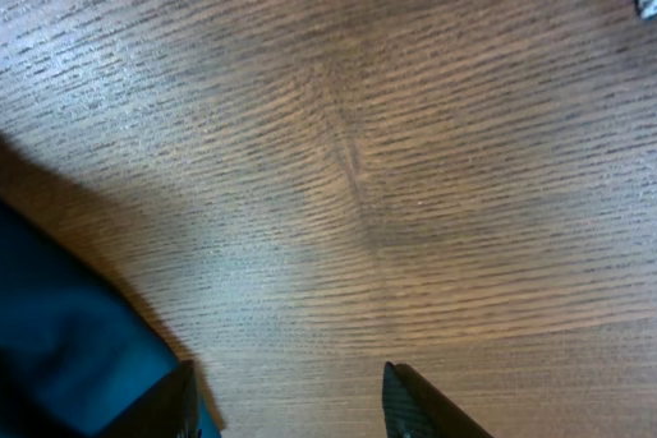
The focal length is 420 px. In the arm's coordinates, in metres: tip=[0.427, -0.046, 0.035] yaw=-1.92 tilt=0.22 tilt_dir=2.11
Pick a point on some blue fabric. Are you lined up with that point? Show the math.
Blue fabric: at (30, 355)
Going straight down, the gripper lands at: (319, 263)
Offset right in the image ≈ -0.119 m
Offset up in the image ≈ -0.058 m
Image right, in the arm's axes = (cos(yaw), sin(yaw)) = (cos(-1.92), sin(-1.92)) = (-0.342, -0.940)
Image up, in the arm's axes = (-sin(yaw), cos(yaw)) = (0.940, -0.342)
Move = offset right × image right + offset up × image up = -0.119 × (-0.342, -0.940) + (-0.058) × (0.940, -0.342) = (-0.014, 0.132) m
Goal = tip + move = (0.427, -0.046) + (-0.014, 0.132) = (0.413, 0.086) m
Distance to move = √((-0.014)² + 0.132²) = 0.133 m
Lined up (within 0.02 m)? 0.133 ≥ 0.02, so no
